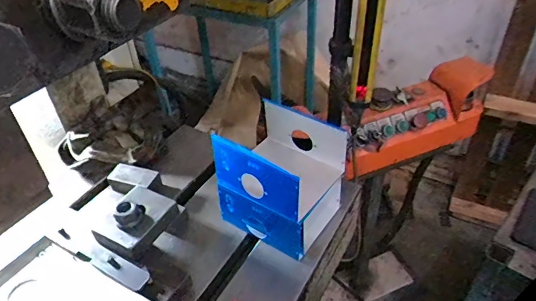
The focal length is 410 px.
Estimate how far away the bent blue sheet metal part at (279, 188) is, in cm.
61.7
